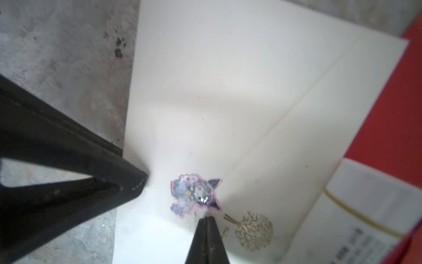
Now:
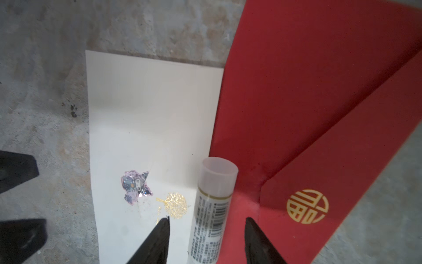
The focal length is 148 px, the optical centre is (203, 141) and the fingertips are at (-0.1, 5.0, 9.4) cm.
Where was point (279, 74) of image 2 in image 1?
out of view
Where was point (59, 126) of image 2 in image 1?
[92, 67]
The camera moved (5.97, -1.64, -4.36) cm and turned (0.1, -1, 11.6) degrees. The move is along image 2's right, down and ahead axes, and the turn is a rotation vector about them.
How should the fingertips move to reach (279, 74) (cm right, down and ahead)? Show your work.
Match in image 1: out of view, so can't triangulate
Estimated depth ~ 9.1 cm
Right of the camera ~ 4.7 cm
Down from the camera ~ -3.9 cm
Offset = (right, down, depth) - fingertips = (4.7, -3.9, 9.1) - (-0.1, 5.0, 9.4) = (4.8, -8.9, -0.3) cm
Would the fingertips close on that exact spot? no
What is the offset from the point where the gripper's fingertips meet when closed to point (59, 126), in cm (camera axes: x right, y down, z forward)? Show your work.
Match in image 1: (92, 67)
Lens distortion: small, but non-square pixels can throw off triangulation
Estimated depth ~ 14.7 cm
Right of the camera = (x - centre x) * depth / focal length = (59 - 203) * 14.7 / 148 = -14.3 cm
Down from the camera = (y - centre y) * depth / focal length = (126 - 141) * 14.7 / 148 = -1.5 cm
Offset = (right, down, depth) - fingertips = (-14.3, -1.5, 14.7) - (-0.1, 5.0, 9.4) = (-14.2, -6.5, 5.3) cm
Would the fingertips close on that exact spot? no
